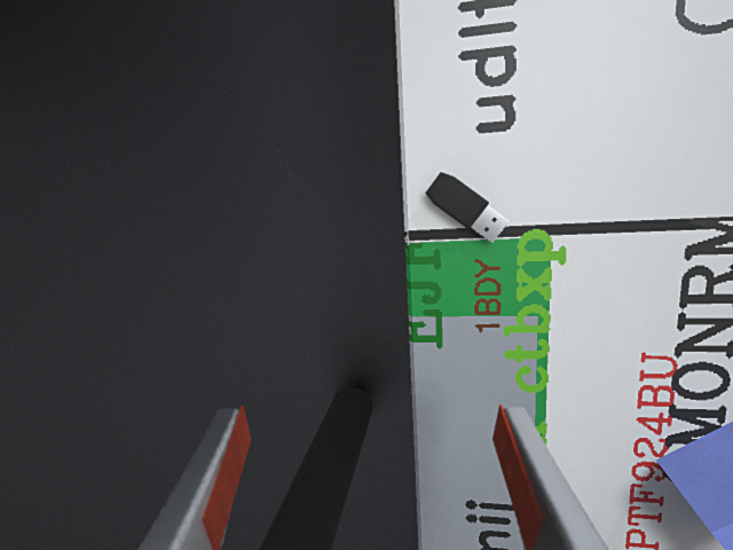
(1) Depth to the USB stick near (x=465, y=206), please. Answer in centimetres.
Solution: 18.3
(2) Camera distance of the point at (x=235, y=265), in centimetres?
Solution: 88.3
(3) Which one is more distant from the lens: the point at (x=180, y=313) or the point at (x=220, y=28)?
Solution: point at (x=180, y=313)
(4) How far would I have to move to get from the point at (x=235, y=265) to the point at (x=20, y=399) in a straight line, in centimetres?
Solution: 72.6
